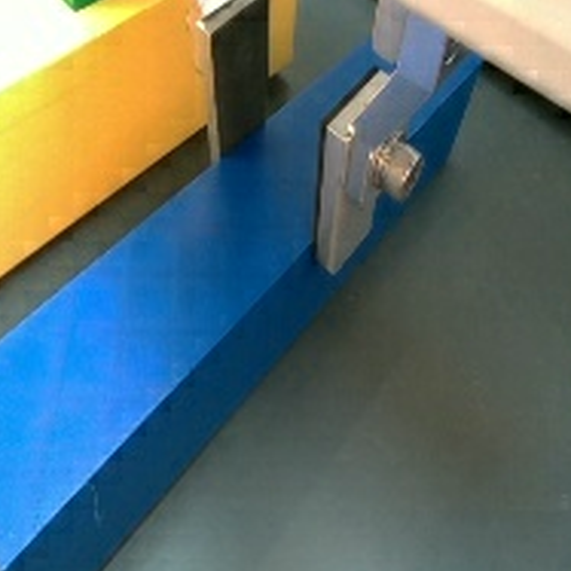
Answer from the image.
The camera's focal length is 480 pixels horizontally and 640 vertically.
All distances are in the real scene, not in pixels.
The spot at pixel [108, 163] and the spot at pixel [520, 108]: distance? about 19.8 cm
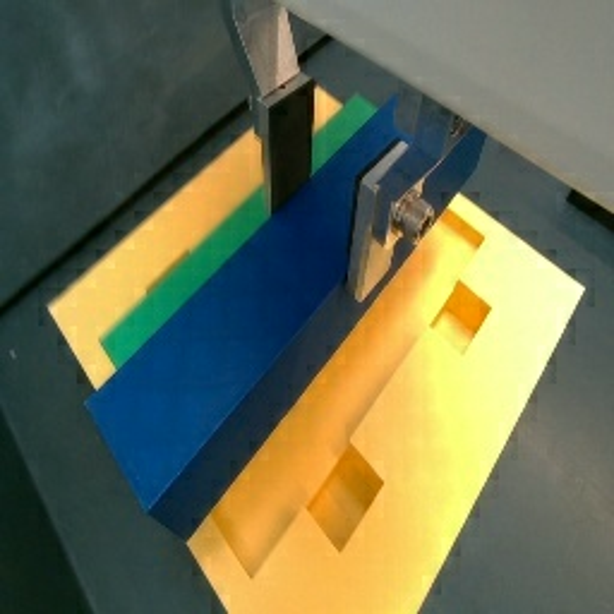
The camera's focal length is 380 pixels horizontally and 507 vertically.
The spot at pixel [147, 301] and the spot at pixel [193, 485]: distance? about 10.2 cm
